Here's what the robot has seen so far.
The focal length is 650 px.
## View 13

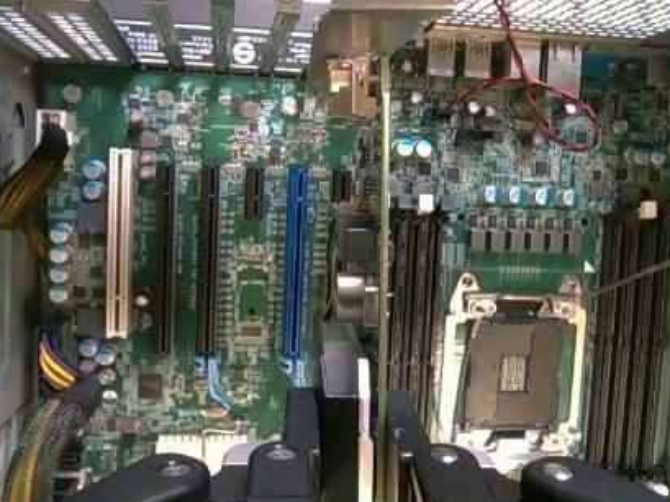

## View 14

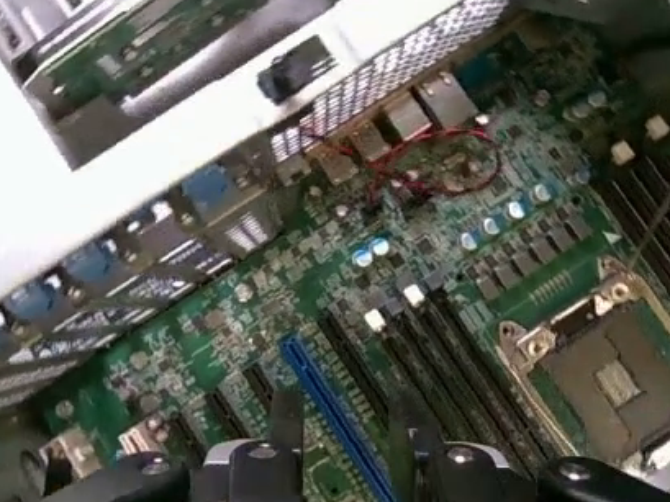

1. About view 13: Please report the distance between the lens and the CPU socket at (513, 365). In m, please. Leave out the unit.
0.336
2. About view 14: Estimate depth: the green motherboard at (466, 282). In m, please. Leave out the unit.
0.304
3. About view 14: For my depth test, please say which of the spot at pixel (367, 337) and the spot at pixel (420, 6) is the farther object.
spot at pixel (367, 337)
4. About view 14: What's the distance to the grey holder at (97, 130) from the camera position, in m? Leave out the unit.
0.302
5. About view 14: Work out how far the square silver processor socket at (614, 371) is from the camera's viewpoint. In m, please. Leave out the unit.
0.300
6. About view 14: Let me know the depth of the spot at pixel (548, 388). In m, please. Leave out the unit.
0.299
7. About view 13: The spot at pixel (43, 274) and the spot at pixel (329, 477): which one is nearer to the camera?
spot at pixel (329, 477)
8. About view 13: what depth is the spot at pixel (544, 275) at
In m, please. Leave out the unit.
0.334
